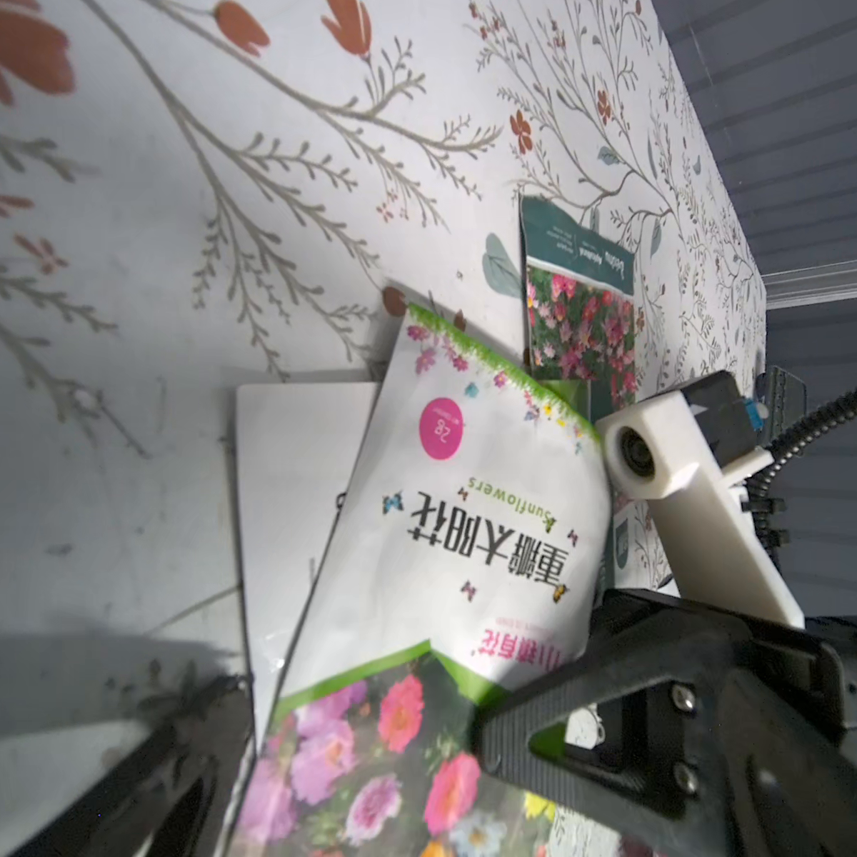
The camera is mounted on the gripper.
[request] For the teal pink-flowered packet at (577, 327), give the up-or-down offset from the gripper's boresight in the wrist image. Use m.
[reply] up: 0.027
[request] how much sideways and how much vertical for the gripper to target the white packet at (291, 483)
Use m.
[reply] left: 0.041, up: 0.029
[request] How far does the teal pink-flowered packet at (577, 327) lie from the point of view of this shot, in m? Leave out the unit.
[reply] 0.219
[request] What lateral offset do the fingertips have to make up to be aligned with the teal pink-flowered packet at (577, 327), in m?
[reply] right: 0.048
